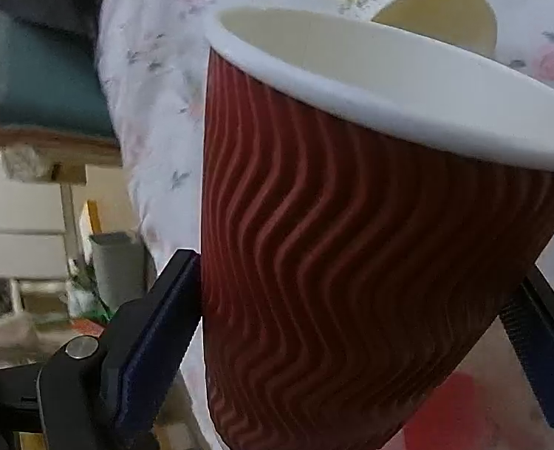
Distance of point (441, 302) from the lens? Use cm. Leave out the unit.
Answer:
7.4
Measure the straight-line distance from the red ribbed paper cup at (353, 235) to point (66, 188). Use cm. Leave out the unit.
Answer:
280.8
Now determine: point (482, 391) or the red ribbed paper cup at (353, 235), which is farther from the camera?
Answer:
point (482, 391)
